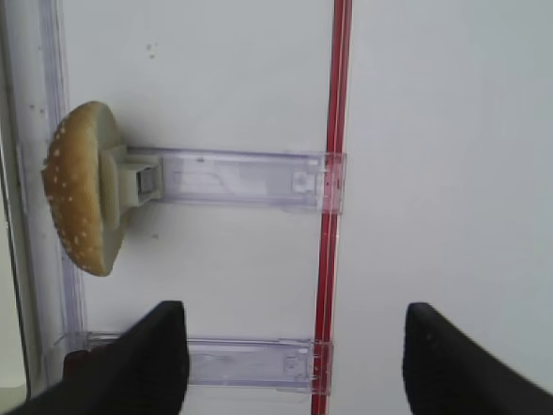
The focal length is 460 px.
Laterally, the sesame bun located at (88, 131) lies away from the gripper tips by 9.0 centimetres left.
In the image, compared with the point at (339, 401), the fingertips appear higher.
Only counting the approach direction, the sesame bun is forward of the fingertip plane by 10.2 centimetres.
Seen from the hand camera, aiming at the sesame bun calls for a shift up.
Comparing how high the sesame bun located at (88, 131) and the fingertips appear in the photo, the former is higher.
